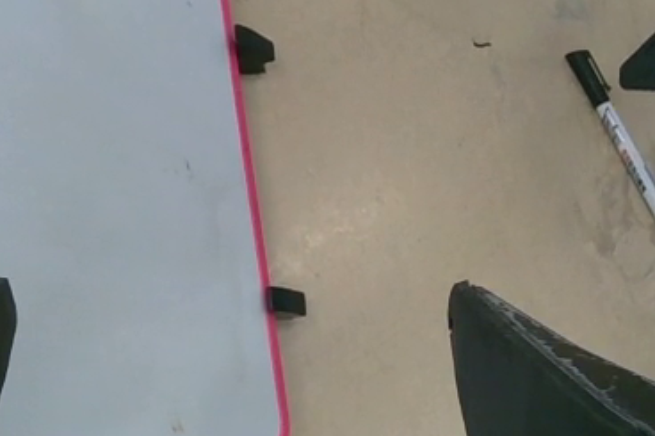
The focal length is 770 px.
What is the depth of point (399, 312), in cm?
43.7
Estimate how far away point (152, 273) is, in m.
0.348
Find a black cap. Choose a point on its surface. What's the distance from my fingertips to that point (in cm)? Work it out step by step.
Where the fingertips would meet: at (226, 299), depth ≈ 14.8 cm
Black cap: at (588, 77), depth ≈ 50.9 cm
Ahead = object depth - fingertip depth = 50.9 - 14.8 = 36.1 cm
Right of the fingertips ≈ 22.2 cm
Down from the fingertips ≈ -8.9 cm
Total distance = √(ahead² + right² + down²) = √(36.1² + 22.2² + (-8.9)²) = 43.3 cm
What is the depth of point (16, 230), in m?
0.304
